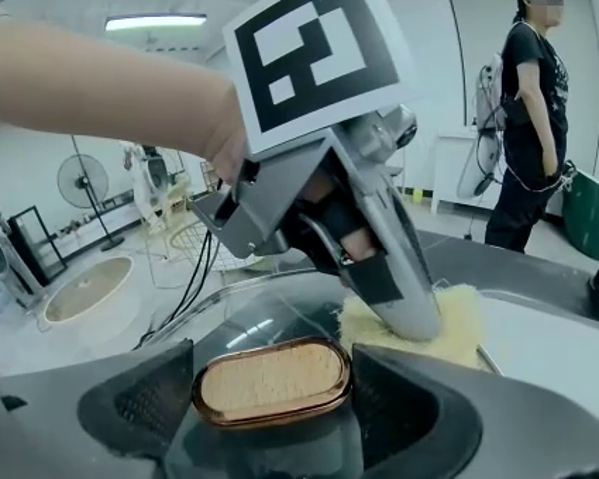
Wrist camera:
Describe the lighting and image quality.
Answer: Bright indoor lighting, cool tint, wide-angle distortion, slightly soft
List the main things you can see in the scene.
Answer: In view are an oval wood-topped piece with a copper-coloured rim, a hand-held grey gripper with a black-and-white marker, a fluffy pale yellow item, a standing fan, a round beige item on the left, a dark green container and a person in dark clothes.
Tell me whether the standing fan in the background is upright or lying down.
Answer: The standing fan is upright.
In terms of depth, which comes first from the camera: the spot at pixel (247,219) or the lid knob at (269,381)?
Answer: the lid knob at (269,381)
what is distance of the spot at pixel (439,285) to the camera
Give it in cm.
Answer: roughly 21.7 cm
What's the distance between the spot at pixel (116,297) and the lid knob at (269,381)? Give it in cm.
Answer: roughly 133.4 cm
